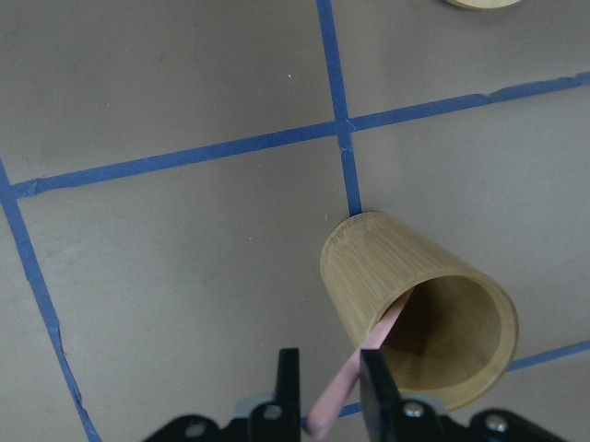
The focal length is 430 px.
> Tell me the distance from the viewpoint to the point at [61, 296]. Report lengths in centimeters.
31.3 cm.
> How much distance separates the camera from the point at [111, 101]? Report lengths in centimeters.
28.5 cm.
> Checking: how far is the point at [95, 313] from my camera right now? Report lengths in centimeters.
32.0 cm.
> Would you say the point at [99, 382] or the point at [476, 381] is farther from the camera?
The point at [99, 382].
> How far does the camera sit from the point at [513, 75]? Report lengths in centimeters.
32.0 cm.
